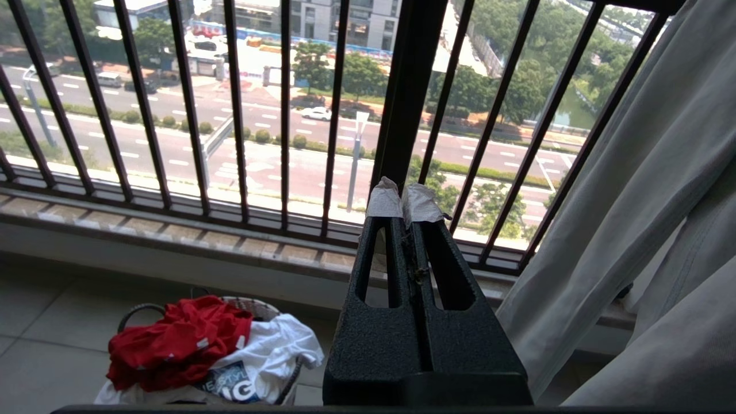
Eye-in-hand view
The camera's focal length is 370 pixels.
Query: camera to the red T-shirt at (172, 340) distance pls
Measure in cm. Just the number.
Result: 79.5
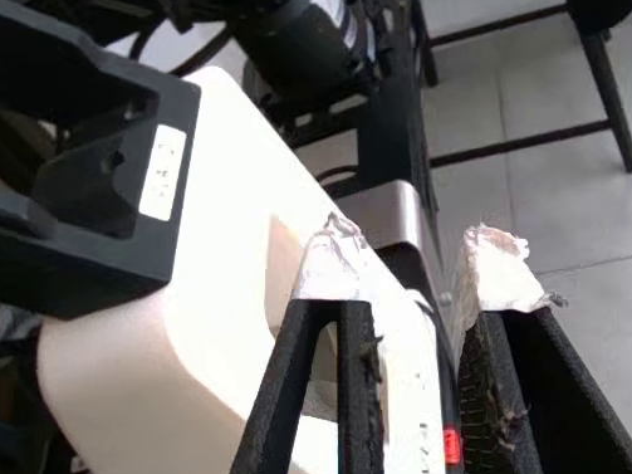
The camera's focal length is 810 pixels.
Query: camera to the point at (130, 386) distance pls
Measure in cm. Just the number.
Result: 27.4
